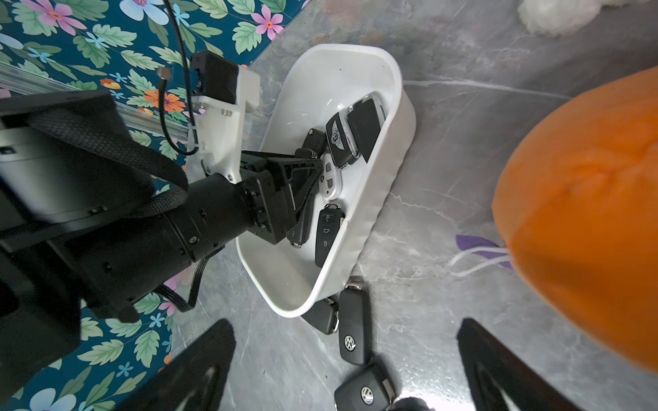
If one arm comes in from the left edge of the photo and another from the right, which arm is farther from the orange plush, right or left? Answer: left
Which border of the frame, left or right, lies furthest from the orange plush? Answer: left
If pixel size alone were used to judge real size, would that method underestimate or overestimate the orange plush relative to the car key at pixel 355,330? Answer: overestimate
Suppose the image is a map with north at the top. Is the orange plush north of the car key at pixel 355,330? Answer: yes
